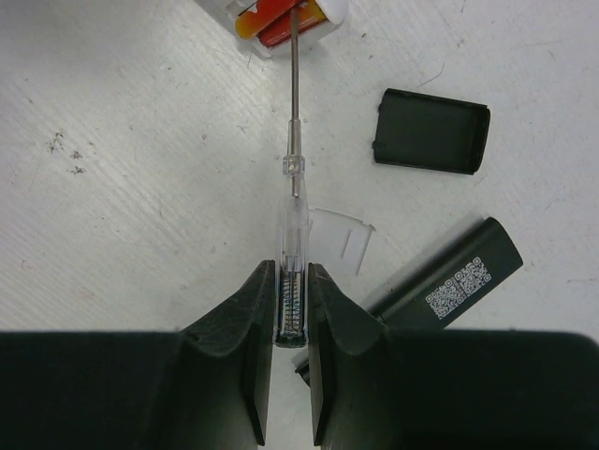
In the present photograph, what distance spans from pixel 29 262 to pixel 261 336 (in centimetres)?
17.3

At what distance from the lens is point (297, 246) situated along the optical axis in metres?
0.137

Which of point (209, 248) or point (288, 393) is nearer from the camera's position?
point (209, 248)

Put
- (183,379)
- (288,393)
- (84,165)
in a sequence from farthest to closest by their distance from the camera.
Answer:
(288,393)
(84,165)
(183,379)

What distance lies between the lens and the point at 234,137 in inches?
7.68

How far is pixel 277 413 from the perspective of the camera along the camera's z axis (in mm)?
232

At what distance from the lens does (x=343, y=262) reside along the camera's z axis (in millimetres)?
218

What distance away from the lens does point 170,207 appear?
0.646 ft

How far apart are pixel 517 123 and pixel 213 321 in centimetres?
21.9

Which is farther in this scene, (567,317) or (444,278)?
(567,317)

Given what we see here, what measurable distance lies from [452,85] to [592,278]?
170 millimetres

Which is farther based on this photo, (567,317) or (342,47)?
(567,317)

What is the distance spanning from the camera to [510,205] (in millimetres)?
230

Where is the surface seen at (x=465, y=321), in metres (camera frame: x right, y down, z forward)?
(0.111, 0.064, 0.241)

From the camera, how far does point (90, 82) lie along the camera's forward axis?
0.179 metres

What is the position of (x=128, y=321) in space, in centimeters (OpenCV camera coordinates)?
(-9.5, 5.4, 20.5)

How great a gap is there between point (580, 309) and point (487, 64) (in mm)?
182

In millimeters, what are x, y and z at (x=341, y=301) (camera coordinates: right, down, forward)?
(12, 21, 100)

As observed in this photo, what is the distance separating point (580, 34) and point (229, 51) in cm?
20.5

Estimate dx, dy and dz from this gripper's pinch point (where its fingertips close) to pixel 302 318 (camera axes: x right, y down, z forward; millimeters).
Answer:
(5, 14, -21)

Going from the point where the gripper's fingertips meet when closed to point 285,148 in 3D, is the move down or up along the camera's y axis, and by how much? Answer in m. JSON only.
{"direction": "up", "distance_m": 0.060}

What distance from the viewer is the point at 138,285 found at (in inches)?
7.96

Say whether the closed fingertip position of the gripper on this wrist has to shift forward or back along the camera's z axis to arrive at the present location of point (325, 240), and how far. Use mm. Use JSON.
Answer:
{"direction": "forward", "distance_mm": 64}

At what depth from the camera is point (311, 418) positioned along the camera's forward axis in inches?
9.32

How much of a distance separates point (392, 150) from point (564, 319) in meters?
0.178

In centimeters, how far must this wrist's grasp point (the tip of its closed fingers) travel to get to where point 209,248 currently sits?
7.2

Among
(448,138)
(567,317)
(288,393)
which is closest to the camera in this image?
(448,138)
